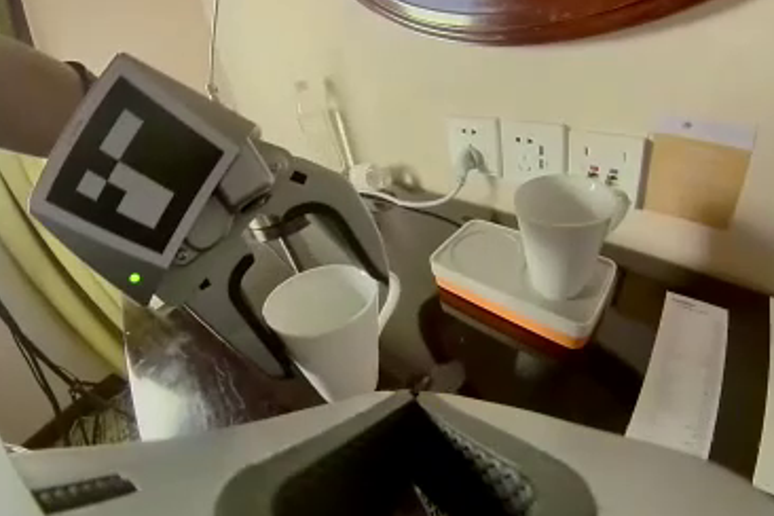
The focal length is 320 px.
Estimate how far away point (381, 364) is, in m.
0.307
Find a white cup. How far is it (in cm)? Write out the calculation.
Pixel: (322, 314)
Opposite edges: (310, 380), (340, 266)
Apparent size = sqrt((340 - 310)**2 + (380 - 266)**2) = 118 px
Physical size ~ 8.8 cm
Distance = focal length * physical size / apparent size = 320 * 8.8 / 118 = 23.9 cm
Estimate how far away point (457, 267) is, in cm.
34.0
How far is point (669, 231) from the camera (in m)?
0.315
